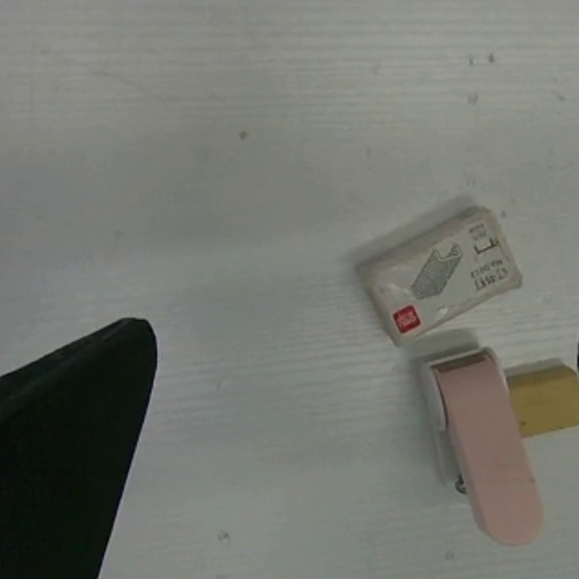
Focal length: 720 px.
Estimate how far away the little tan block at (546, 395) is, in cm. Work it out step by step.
Real size ≈ 2.6 cm
Endpoints: (539, 363), (554, 429)
Size in the image = sqrt((554 - 539)^2 + (429 - 363)^2) = 68 px
Distance = focal length * real size / size in the image = 720 * 2.6 / 68 = 27.5 cm
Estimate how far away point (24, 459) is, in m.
0.098
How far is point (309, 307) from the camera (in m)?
0.266
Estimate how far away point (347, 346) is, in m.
0.271
